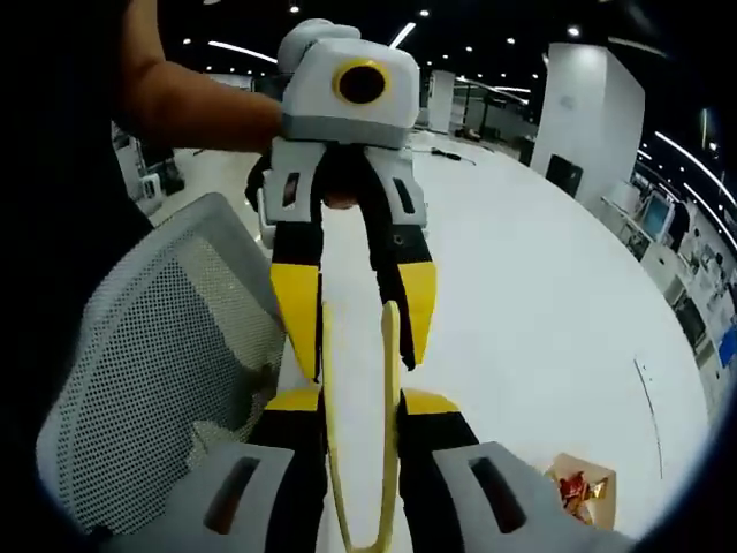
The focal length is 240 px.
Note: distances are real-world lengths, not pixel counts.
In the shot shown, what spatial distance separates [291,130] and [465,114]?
253.50 inches

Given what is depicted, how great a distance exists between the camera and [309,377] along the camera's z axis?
0.09 m

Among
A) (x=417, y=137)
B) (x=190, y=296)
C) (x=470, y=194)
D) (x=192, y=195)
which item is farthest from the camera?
(x=192, y=195)

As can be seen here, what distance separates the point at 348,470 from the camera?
0.16 meters

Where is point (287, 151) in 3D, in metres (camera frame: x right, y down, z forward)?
(-0.044, -0.075, 0.121)

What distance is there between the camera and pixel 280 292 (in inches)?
3.74

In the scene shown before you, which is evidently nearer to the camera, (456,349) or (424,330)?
(424,330)

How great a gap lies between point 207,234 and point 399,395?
9.40 inches

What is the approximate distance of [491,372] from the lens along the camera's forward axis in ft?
0.76

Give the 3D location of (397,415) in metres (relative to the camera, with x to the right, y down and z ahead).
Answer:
(0.014, 0.057, 0.093)

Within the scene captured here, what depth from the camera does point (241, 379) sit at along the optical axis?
220 mm

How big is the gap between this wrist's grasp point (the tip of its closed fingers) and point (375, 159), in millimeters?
129

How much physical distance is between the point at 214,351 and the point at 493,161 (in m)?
1.46

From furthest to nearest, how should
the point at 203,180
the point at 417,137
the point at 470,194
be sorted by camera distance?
the point at 203,180 > the point at 417,137 > the point at 470,194

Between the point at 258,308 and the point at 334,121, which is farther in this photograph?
the point at 258,308

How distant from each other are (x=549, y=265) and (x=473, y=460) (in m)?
0.50

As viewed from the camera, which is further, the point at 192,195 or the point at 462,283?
the point at 192,195

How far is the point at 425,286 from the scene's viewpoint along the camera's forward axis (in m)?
0.11

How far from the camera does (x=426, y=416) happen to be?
80 mm

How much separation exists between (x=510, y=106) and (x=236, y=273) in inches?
240.80

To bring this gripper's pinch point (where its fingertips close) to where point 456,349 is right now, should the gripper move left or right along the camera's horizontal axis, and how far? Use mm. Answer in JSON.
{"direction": "right", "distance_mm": 94}

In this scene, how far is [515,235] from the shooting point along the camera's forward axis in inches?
18.33

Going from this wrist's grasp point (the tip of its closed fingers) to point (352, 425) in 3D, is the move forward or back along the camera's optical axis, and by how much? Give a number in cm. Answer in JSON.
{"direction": "forward", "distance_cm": 6.4}

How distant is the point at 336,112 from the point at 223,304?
21.8cm

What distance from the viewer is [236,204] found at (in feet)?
7.41

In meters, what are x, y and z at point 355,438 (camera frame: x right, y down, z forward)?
(-0.008, 0.137, 0.182)

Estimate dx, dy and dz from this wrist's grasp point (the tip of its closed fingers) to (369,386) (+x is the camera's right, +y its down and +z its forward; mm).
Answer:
(-7, 46, 94)
